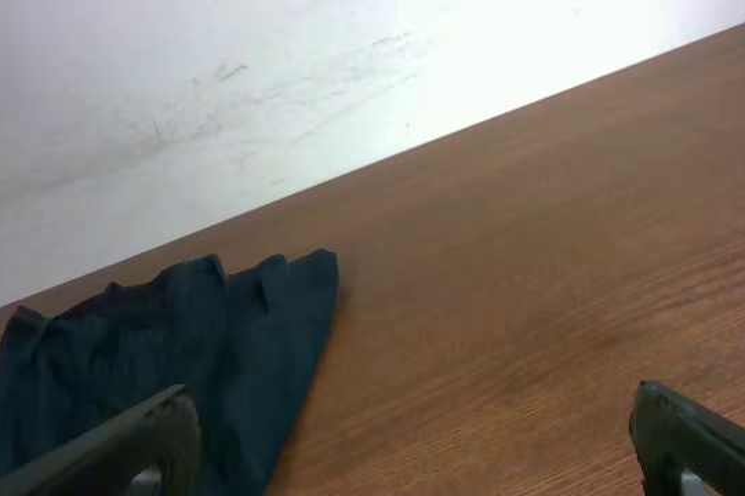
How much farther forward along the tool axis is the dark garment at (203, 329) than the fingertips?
19.5 centimetres
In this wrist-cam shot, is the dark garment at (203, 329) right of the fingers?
no
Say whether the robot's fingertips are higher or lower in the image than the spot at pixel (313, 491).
higher
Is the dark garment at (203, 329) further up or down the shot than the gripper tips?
up
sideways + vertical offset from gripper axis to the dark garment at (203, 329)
left by 15.6 centimetres; down by 12.4 centimetres
